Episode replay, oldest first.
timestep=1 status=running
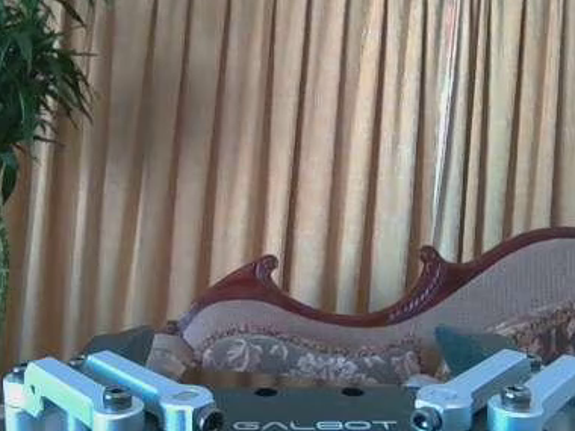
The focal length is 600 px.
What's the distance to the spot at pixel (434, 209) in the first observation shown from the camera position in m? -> Along the camera's viewing axis, the spot at pixel (434, 209) in the first observation shown is 2.64 m out.
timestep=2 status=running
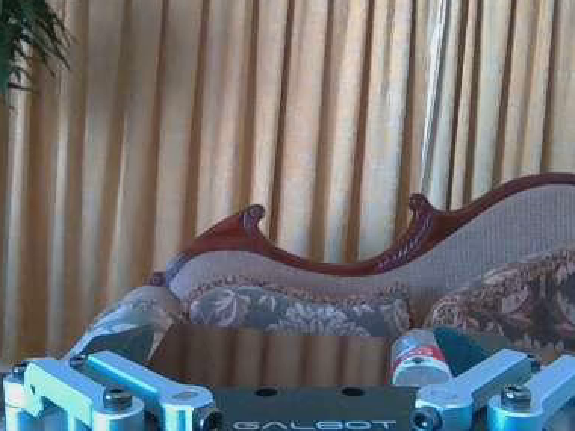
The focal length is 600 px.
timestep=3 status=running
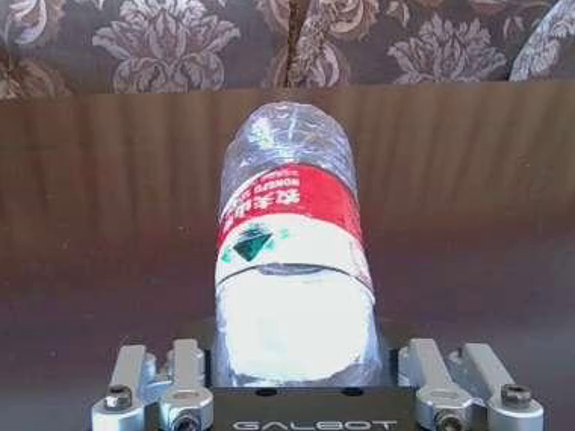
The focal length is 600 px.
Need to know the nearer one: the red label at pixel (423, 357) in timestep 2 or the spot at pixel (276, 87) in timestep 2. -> Measured from the camera, the closer of the red label at pixel (423, 357) in timestep 2 and the spot at pixel (276, 87) in timestep 2 is the red label at pixel (423, 357) in timestep 2.
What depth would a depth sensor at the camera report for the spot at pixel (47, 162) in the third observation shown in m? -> The depth of the spot at pixel (47, 162) in the third observation shown is 0.35 m.
